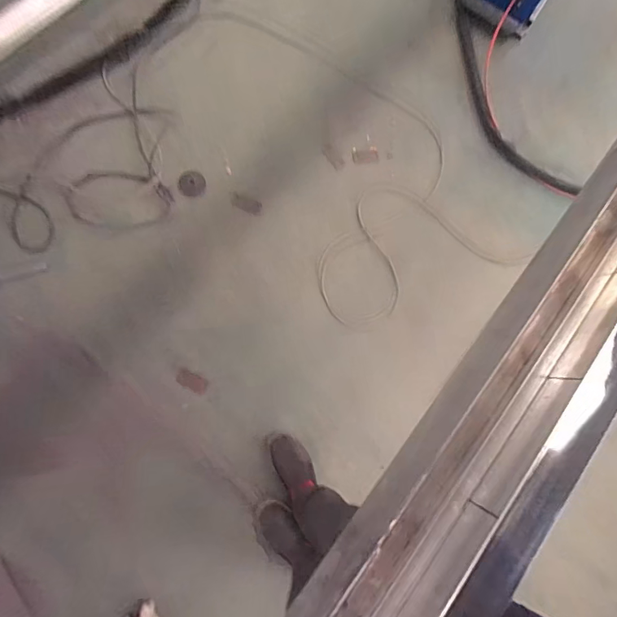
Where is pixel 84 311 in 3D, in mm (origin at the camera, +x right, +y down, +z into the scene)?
(-660, 10, 1145)

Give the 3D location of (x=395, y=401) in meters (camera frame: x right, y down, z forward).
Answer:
(0.268, 0.287, 1.253)

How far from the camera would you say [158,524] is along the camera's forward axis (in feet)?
3.662

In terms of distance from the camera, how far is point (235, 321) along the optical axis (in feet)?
4.001

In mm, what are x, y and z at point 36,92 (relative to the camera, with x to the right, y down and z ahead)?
(-838, -665, 1159)

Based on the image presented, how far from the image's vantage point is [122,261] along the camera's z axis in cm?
117.6

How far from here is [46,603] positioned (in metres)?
1.048

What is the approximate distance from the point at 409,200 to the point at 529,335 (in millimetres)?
975

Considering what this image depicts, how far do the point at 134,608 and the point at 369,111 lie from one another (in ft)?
5.329

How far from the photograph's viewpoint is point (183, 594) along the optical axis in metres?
1.075

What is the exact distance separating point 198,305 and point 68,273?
39.5 cm

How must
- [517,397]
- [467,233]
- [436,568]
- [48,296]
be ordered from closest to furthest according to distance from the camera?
[436,568] → [517,397] → [48,296] → [467,233]

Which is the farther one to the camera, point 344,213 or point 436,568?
point 344,213

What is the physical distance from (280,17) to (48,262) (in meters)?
1.114

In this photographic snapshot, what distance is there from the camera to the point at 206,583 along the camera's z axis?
109.5cm

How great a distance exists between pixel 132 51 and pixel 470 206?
1.195 meters

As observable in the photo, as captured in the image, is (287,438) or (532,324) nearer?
(532,324)

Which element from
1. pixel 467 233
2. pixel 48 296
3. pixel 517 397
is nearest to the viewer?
pixel 517 397

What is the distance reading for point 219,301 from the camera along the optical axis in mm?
1205

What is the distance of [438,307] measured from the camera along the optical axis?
1310 millimetres

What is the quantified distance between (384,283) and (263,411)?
55.1 cm

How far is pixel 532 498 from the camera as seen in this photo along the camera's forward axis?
1.083 feet

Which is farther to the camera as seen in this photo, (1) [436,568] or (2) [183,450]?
(2) [183,450]
